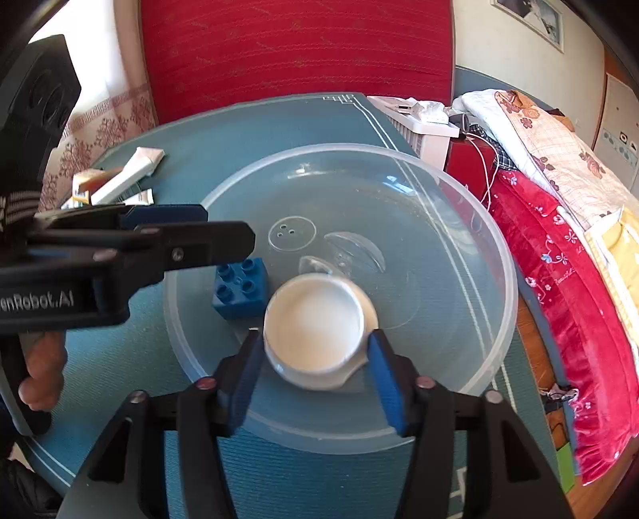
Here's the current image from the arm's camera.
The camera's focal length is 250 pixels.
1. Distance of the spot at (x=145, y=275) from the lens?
Approximately 0.070 meters
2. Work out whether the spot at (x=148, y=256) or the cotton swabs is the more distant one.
No cotton swabs in this image
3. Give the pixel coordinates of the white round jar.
(x=318, y=323)
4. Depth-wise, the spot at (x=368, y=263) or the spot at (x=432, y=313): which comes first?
The spot at (x=432, y=313)
